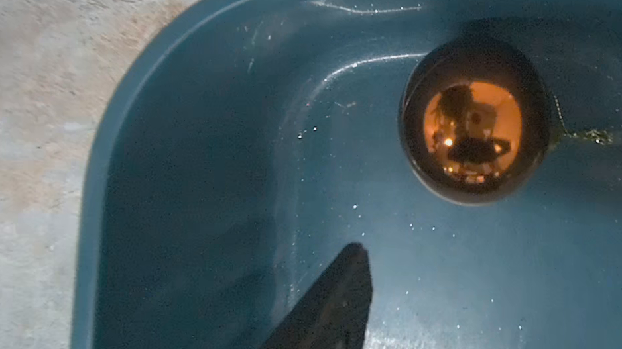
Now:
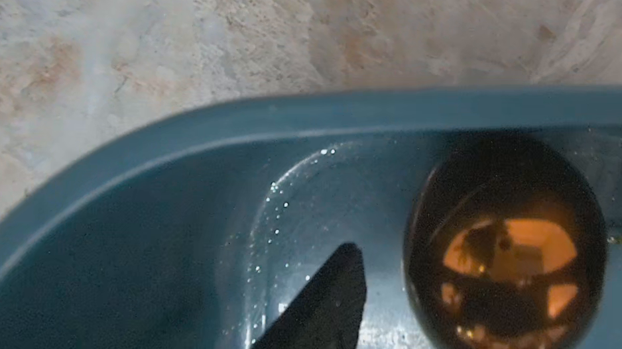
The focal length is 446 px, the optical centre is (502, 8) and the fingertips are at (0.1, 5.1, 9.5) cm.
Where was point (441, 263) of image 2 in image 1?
[421, 113]
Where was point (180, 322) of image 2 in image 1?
[252, 180]
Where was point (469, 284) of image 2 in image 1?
[444, 130]
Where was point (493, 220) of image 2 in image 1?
[462, 83]
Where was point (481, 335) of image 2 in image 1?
[458, 168]
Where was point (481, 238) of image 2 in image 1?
[453, 97]
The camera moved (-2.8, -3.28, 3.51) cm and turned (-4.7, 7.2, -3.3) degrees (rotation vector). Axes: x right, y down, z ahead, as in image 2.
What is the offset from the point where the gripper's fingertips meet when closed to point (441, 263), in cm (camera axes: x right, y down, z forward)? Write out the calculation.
In image 1: (421, 113)
Lens distortion: small
With the camera's turn undone = (421, 113) rotated by (4.7, -7.2, 3.3) degrees = (358, 71)
Shift in y = 71 - 263 = -192 px
Pixels from centre = 71 - 8 = 63 px
Depth = (focal length * move down - pixels from centre * move ahead) / shift = (446 * (-3.28) - 63 * 3.51) / (-192) = (-1462.88 - 221.13) / (-192) = -1684.01 / (-192) = 8.8 cm
Right of the camera ≈ -1.2 cm
Down from the camera ≈ 4.7 cm
From the fingertips = (right, down, depth) - fingertips = (-1.2, 4.7, 8.8) - (0.1, 5.1, 9.5) = (-1.3, -0.4, -0.7) cm
Between the fingers? yes
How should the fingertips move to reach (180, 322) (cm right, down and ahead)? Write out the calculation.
In image 1: (252, 180)
Lens distortion: small
With the camera's turn undone = (252, 180) rotated by (4.7, -7.2, 3.3) degrees = (172, 135)
Shift in y = 135 - 322 = -187 px
Pixels from centre = 135 - 8 = 127 px
Depth = (focal length * move down - pixels from centre * move ahead) / shift = (446 * (-3.28) - 127 * 3.51) / (-187) = (-1462.88 - 445.77) / (-187) = -1908.65 / (-187) = 10.2 cm
Right of the camera ≈ -7.4 cm
Down from the camera ≈ 6.7 cm
From the fingertips = (right, down, depth) - fingertips = (-7.4, 6.7, 10.2) - (0.1, 5.1, 9.5) = (-7.5, 1.6, 0.7) cm
Between the fingers? no
